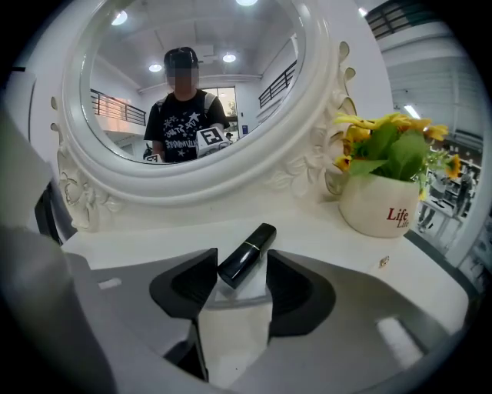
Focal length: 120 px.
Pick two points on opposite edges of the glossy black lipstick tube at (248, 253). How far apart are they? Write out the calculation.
Real size ≈ 2.3 cm
Opposite edges: (240, 245), (258, 263)
Size in pixels = √((258 - 240)² + (263 - 245)²) = 25 px
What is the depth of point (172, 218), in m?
0.159
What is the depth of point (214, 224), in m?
0.170
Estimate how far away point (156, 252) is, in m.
0.121
